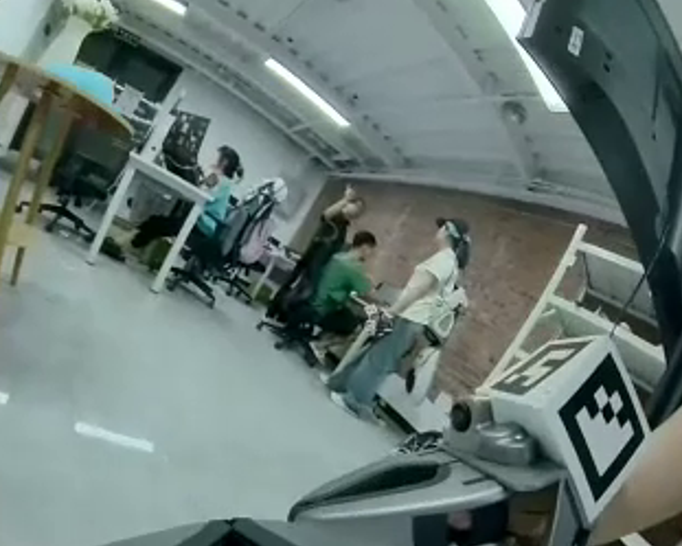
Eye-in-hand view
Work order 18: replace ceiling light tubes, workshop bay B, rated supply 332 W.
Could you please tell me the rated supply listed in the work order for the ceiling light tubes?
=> The work order lists a rated supply of 332 W.
Of the point at <33, 397> and the point at <520, 312>, which sits deeper in the scene?
=> The point at <520, 312>
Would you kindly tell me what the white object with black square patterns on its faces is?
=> It is a cube with printed fiducial markers on its faces.
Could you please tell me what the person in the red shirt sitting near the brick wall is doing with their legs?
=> The person seated near the brick wall is wearing a green shirt, not a red one, and their legs are bent as they sit.
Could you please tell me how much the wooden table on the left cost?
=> Sorry, the photo can't show that.
For this image, determine the depth of the point at <419, 455>. Give it in metres.
=> 0.20 m
What's the z-distance of the wooden high table seen at <23, 172> from the camera? Give it in metres.
=> 0.62 m
Compared with the point at <330, 404>, is the point at <426, 487> closer to the camera?
=> Yes
